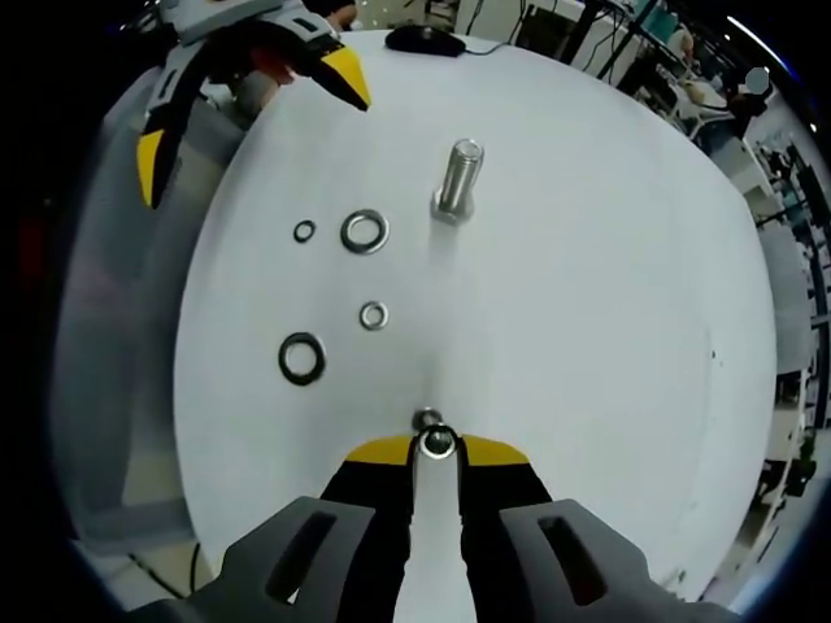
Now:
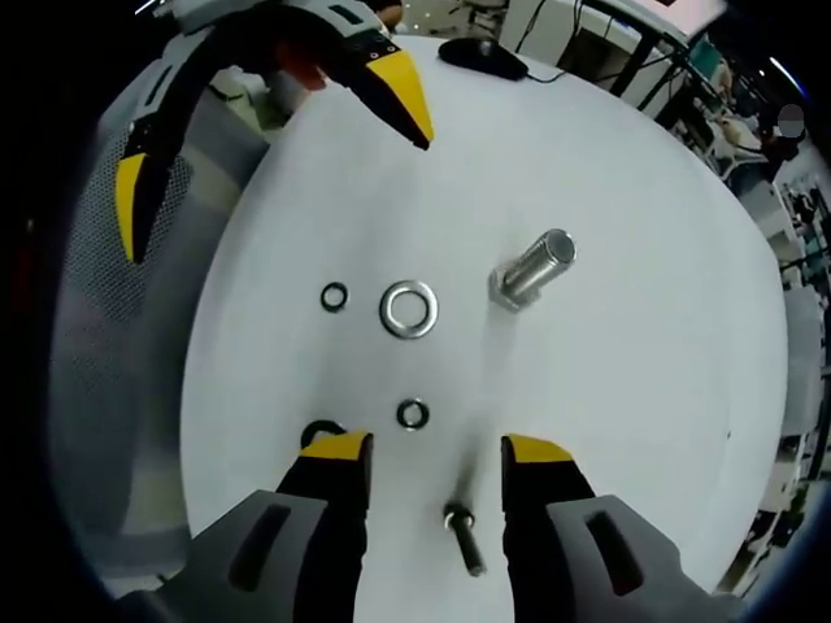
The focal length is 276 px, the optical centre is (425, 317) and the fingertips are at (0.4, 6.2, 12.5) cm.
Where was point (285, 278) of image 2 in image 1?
[264, 225]
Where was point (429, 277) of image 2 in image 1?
[380, 205]
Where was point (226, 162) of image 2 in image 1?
[209, 151]
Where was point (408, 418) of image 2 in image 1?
[367, 319]
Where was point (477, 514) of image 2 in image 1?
[444, 413]
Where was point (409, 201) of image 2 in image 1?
[361, 153]
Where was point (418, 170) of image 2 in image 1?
[368, 130]
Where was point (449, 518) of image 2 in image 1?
[425, 437]
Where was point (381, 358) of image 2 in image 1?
[343, 272]
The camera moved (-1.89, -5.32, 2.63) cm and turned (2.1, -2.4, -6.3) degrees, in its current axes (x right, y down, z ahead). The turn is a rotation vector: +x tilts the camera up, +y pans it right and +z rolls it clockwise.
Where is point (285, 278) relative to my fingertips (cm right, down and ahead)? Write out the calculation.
In image 1: (264, 225)
Lens distortion: too large to triangulate
Depth by eye: about 16.3 cm
Right of the camera: about -9.2 cm
Down from the camera: about -2.5 cm
Offset = (right, down, depth) - fingertips = (-9.2, -2.5, 16.3) - (0.4, 6.2, 12.5) = (-9.6, -8.7, 3.8) cm
Between the fingers? no
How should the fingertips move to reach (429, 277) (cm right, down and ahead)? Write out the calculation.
In image 1: (380, 205)
Lens distortion: too large to triangulate
Depth by eye: about 16.8 cm
Right of the camera = (x - centre x) * depth / focal length = (429 - 425) * 16.8 / 276 = 0.2 cm
Down from the camera = (y - centre y) * depth / focal length = (277 - 317) * 16.8 / 276 = -2.4 cm
Offset = (right, down, depth) - fingertips = (0.2, -2.4, 16.8) - (0.4, 6.2, 12.5) = (-0.2, -8.6, 4.3) cm
Between the fingers? no
